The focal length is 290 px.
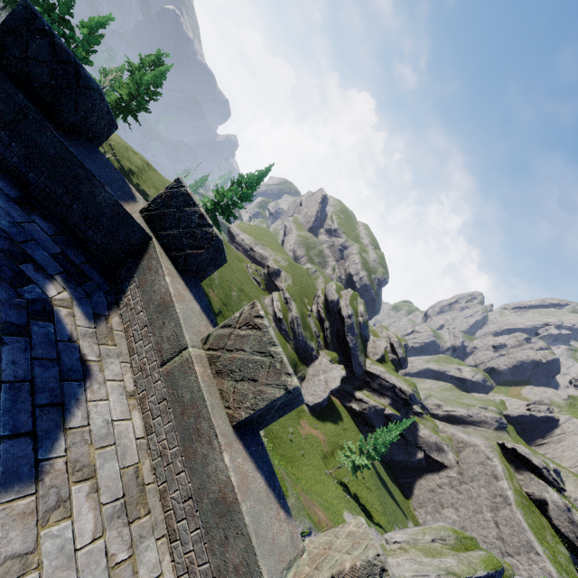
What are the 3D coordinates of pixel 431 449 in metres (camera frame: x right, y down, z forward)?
(27.47, 30.96, 55.81)

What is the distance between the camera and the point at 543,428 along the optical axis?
225 ft

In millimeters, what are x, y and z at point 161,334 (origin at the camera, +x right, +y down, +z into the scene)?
(-1850, 660, 4184)

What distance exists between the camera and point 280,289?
6244 cm

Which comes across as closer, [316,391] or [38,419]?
[38,419]

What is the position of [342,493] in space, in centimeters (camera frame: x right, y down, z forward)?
(659, 2511, 3547)

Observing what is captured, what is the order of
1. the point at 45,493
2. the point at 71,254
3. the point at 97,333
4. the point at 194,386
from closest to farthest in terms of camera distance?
the point at 45,493 → the point at 194,386 → the point at 97,333 → the point at 71,254

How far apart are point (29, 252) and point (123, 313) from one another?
145 centimetres

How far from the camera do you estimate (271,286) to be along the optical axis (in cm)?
6381

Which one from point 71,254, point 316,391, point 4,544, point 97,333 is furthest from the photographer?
point 316,391

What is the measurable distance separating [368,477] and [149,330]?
51445 millimetres

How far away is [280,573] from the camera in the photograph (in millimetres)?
2941

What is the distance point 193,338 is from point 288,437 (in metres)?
40.1

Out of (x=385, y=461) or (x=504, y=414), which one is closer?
(x=385, y=461)

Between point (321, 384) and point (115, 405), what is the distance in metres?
50.1

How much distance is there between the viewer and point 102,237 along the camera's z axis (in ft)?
16.0

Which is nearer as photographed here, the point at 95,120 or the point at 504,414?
the point at 95,120

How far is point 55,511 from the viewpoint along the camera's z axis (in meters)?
2.62

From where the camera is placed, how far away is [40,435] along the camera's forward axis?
2840 mm

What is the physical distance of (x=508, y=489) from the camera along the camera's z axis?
46188 mm

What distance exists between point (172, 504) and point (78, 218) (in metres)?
4.46

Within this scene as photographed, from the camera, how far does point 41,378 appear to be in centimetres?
315

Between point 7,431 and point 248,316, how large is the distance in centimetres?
262
